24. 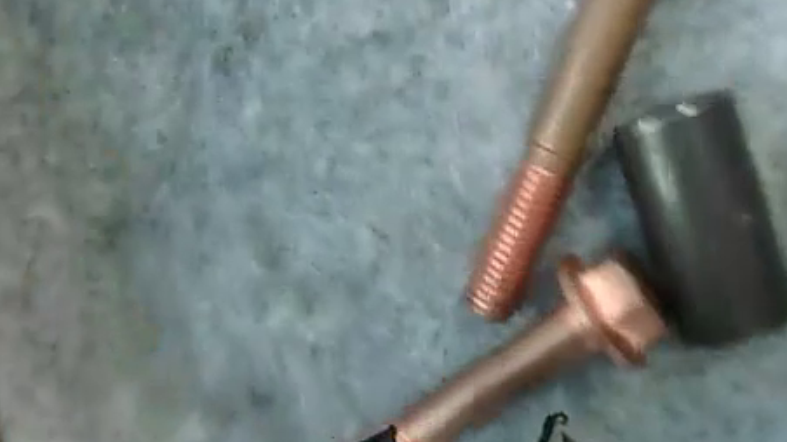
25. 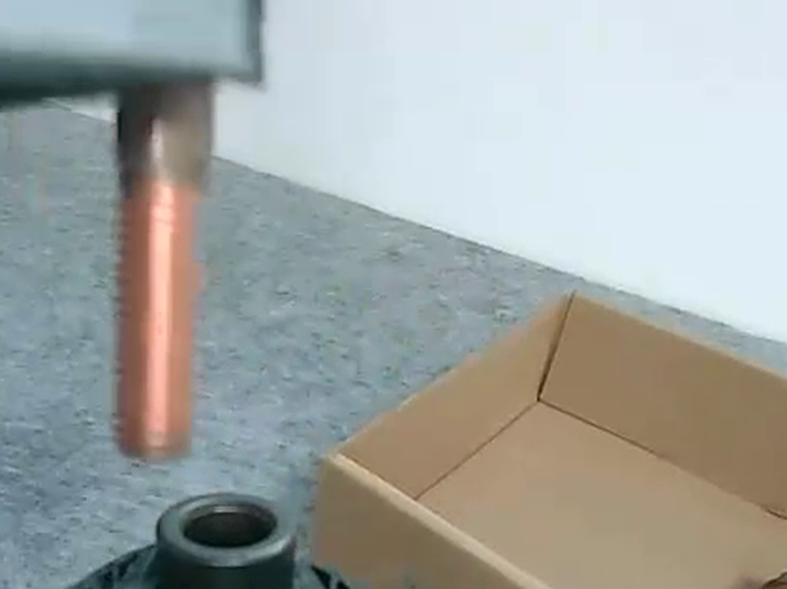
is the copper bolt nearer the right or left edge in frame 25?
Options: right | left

left

